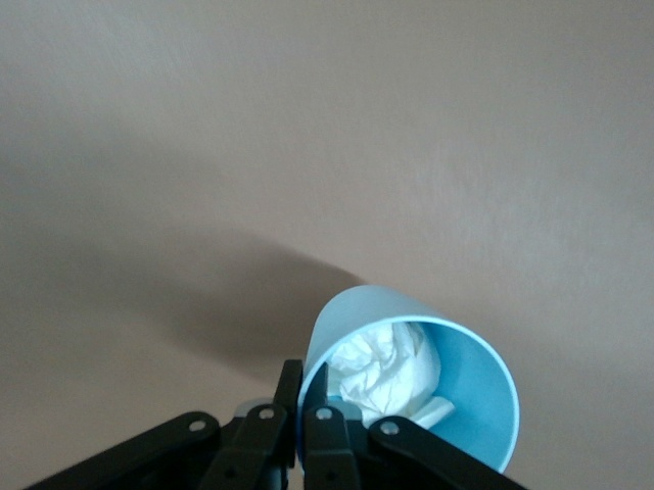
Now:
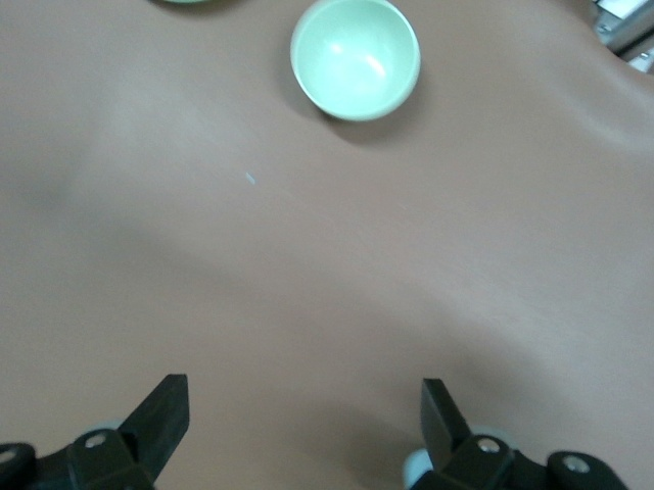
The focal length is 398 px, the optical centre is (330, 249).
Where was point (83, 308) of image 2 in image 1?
out of view
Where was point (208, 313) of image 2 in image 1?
out of view
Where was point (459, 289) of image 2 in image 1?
[432, 23]
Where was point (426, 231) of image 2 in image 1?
out of view
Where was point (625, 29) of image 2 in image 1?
out of view
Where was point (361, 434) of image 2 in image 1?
[243, 345]
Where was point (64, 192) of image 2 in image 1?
out of view
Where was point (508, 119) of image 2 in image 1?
out of view
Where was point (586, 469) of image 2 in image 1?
on the gripper
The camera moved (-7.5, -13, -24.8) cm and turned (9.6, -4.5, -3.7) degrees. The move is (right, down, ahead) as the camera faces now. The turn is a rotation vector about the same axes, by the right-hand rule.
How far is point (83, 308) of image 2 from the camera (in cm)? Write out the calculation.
In image 1: out of view, so can't triangulate
Depth ~ 47.3 cm
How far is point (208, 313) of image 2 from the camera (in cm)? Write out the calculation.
In image 1: out of view, so can't triangulate
Depth ~ 47.3 cm
